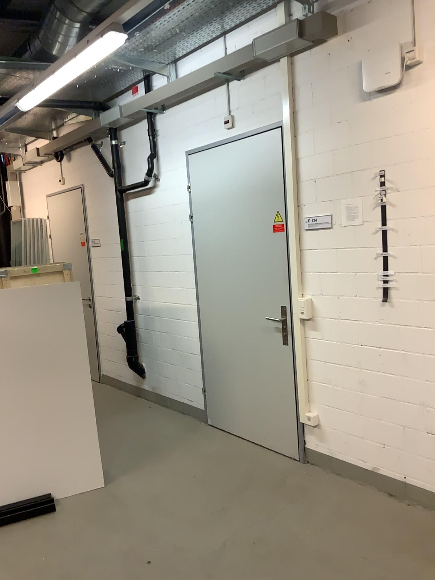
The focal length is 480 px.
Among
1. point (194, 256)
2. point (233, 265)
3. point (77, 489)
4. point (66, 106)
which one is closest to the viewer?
point (77, 489)

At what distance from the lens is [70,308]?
10.7 ft

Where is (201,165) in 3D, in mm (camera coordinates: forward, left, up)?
(3873, 120, 952)

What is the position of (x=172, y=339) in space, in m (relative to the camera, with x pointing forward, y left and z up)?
(4.51, 0.42, -0.53)

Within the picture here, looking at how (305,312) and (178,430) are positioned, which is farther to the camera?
(178,430)

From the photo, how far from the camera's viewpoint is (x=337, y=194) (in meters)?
2.92

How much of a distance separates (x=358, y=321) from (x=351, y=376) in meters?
0.36

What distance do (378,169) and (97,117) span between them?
9.69 feet

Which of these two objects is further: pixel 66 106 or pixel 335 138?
pixel 66 106

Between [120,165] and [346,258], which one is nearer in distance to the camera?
[346,258]

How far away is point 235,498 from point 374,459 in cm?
88

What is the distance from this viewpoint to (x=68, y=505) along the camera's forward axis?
3.00 metres

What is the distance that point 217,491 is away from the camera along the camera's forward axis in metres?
3.04

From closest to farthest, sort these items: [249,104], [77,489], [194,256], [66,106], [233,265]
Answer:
1. [77,489]
2. [249,104]
3. [233,265]
4. [194,256]
5. [66,106]

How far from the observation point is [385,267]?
2736 millimetres

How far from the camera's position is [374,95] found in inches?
104

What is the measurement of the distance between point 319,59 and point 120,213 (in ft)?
8.69

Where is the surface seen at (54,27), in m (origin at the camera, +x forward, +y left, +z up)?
(3.64, 1.23, 1.94)

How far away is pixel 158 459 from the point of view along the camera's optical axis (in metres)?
3.54

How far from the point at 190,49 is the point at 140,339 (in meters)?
2.75

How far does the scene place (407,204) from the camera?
2602 mm

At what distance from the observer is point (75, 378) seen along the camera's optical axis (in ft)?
10.7

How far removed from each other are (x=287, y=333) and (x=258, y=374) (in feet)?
1.62
